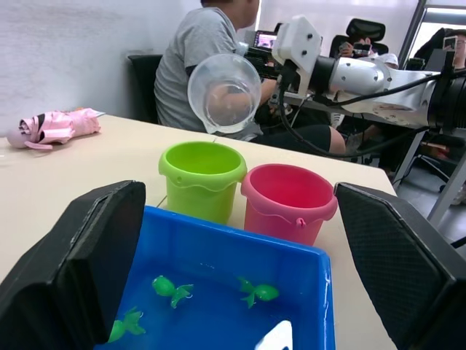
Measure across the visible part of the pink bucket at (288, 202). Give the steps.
True span ≈ 11.7 cm
Edge pixels: (241, 191), (334, 213)
Span in the image = sqrt((334 - 241)^2 + (213 - 191)^2) = 96 px
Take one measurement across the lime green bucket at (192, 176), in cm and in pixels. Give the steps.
True span ≈ 10.9 cm
Edge pixels: (159, 167), (235, 188)
Span in the image = sqrt((235 - 159)^2 + (188 - 167)^2) = 79 px
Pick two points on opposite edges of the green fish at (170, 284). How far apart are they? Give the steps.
True span ≈ 3.2 cm
Edge pixels: (161, 275), (183, 297)
Span in the image = sqrt((183 - 161)^2 + (297 - 275)^2) = 31 px
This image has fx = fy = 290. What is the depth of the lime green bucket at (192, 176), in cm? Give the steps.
Depth = focal length * true span / span in the image = 290 * 10.9 / 79 = 40.0 cm
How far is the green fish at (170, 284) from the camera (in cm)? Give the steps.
Depth = focal length * true span / span in the image = 290 * 3.2 / 31 = 29.9 cm
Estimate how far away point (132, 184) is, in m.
0.09
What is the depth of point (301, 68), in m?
0.34
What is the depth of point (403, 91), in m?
0.33
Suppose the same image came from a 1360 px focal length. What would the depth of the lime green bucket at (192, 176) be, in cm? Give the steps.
Depth = focal length * true span / span in the image = 1360 * 10.9 / 79 = 187.6 cm
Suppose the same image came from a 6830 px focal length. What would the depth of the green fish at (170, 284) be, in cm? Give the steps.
Depth = focal length * true span / span in the image = 6830 * 3.2 / 31 = 705.0 cm
